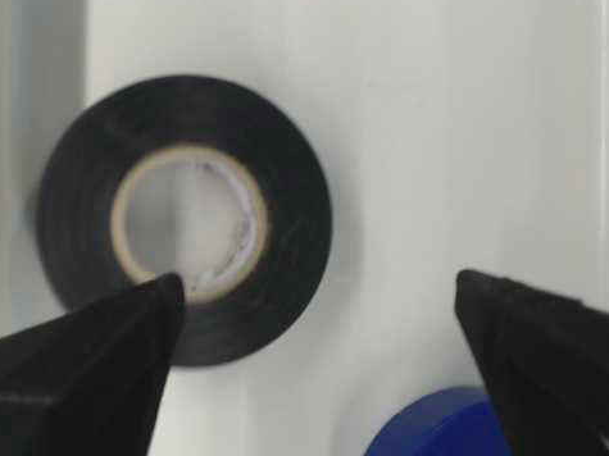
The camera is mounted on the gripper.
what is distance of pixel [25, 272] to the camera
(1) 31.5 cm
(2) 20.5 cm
(2)
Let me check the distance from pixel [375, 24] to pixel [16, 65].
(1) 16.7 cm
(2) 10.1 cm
(2)
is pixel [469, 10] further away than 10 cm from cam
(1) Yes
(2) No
(1)
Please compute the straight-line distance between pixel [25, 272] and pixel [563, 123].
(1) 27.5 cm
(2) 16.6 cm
(2)
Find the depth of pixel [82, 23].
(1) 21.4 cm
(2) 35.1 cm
(1)
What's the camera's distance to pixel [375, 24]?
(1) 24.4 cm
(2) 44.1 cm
(1)
